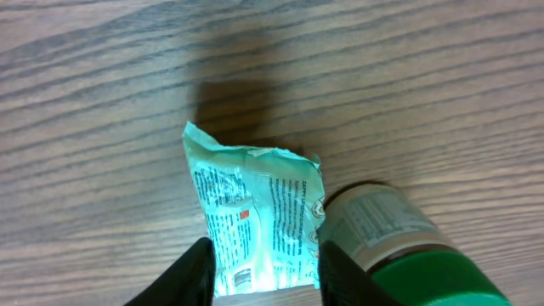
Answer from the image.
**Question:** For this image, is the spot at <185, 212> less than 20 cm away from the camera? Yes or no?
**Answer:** yes

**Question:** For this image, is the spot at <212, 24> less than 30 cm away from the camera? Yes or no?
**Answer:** yes

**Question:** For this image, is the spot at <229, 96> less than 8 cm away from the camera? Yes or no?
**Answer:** no

